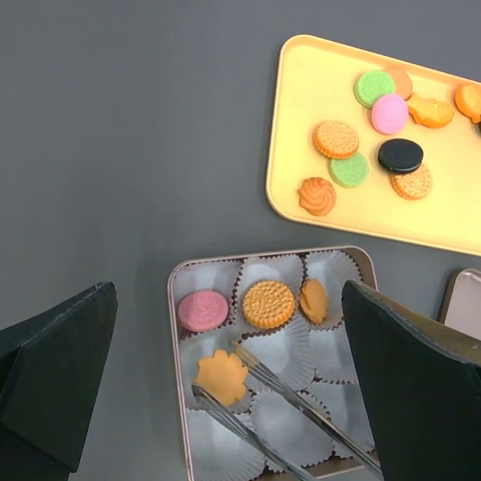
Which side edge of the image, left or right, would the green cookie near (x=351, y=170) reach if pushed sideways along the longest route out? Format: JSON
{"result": "left"}

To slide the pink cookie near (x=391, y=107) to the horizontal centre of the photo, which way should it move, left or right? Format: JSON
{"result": "left"}

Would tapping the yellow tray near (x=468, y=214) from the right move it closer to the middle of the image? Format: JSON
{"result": "yes"}

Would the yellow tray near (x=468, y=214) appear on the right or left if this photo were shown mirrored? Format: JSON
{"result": "left"}

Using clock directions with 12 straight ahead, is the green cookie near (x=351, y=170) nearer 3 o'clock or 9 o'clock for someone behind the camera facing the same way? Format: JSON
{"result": "3 o'clock"}

